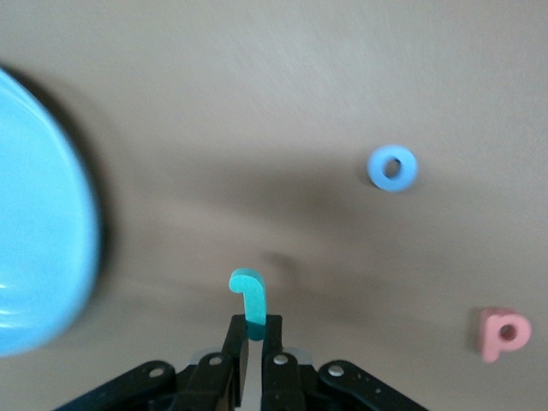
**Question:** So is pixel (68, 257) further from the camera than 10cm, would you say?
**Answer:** Yes.

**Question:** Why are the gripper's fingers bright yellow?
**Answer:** The gripper's fingers aren't yellow; they're black.

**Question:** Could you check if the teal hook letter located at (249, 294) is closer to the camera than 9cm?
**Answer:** No.

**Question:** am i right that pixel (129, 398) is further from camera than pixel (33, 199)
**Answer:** No.

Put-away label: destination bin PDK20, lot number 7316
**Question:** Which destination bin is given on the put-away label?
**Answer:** Bin PDK20

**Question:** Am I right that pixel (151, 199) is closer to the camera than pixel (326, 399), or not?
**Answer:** No.

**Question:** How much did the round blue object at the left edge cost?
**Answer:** I can't tell its price from the photo.

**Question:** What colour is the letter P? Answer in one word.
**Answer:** Pink

